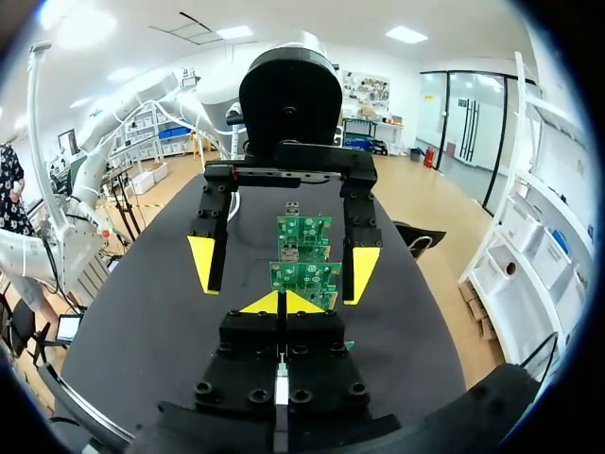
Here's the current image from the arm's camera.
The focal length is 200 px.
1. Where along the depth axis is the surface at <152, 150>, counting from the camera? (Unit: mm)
roughly 3809 mm
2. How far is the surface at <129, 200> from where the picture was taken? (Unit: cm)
roughly 234.7 cm
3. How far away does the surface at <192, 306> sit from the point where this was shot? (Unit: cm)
roughly 28.2 cm
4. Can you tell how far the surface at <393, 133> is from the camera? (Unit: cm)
roughly 384.6 cm
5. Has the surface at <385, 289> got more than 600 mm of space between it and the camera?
nope
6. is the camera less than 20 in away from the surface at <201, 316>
yep
